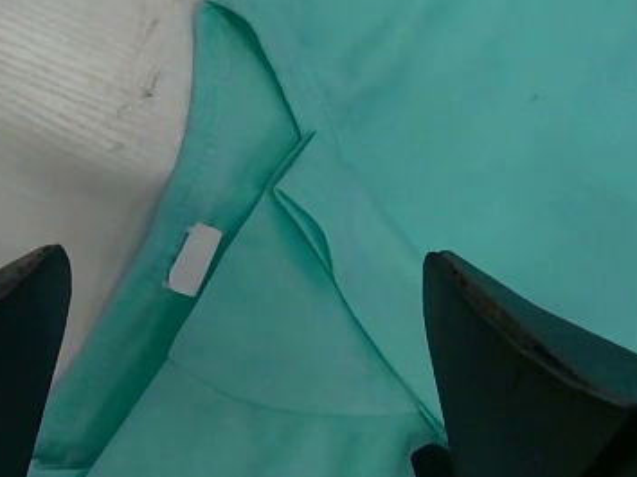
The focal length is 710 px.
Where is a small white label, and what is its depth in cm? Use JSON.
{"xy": [189, 270], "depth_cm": 25.9}
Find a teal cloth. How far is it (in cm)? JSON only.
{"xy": [481, 54], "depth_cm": 30.9}
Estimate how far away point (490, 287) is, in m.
0.118
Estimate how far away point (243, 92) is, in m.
0.265
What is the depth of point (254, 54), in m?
0.266
